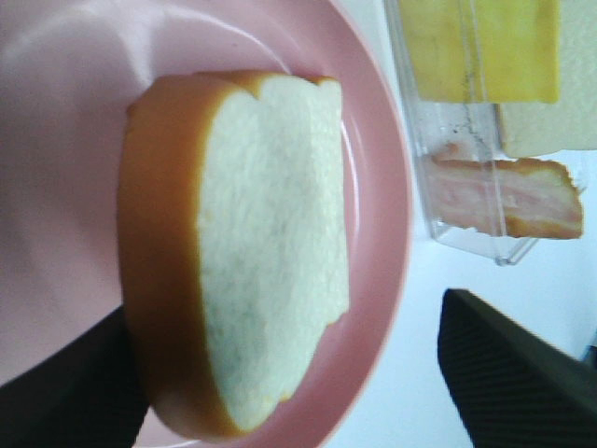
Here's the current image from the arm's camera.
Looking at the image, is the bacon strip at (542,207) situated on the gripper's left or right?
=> right
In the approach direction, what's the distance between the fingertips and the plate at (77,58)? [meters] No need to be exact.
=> around 0.06 m
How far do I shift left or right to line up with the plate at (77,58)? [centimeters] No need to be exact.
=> left by 7 cm
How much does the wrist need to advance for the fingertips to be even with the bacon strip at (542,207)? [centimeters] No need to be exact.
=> around 11 cm
